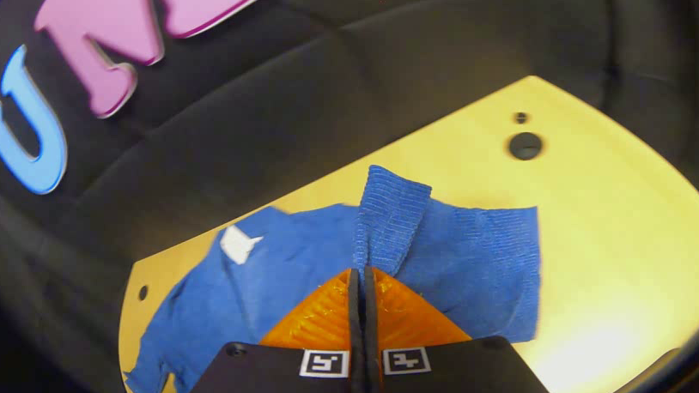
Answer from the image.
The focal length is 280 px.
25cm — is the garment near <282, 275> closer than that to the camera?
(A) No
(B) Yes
(A) No
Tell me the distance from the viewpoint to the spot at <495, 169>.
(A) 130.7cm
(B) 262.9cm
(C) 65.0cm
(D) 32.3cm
(D) 32.3cm
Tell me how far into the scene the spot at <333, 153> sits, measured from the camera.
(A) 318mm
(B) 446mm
(B) 446mm
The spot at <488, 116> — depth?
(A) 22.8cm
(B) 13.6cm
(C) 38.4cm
(C) 38.4cm
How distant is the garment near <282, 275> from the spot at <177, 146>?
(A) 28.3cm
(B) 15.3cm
(A) 28.3cm
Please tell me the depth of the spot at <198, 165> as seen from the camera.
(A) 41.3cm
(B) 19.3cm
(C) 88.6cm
(A) 41.3cm
